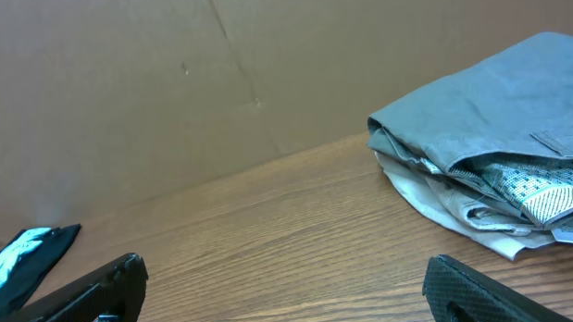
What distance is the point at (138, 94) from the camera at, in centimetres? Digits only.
59.0
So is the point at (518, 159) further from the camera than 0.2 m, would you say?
Yes.
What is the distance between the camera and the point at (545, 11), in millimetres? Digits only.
496
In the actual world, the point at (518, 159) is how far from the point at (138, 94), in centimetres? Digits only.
60.9
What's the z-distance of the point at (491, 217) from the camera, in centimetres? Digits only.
26.8
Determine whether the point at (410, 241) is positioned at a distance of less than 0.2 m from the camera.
No.
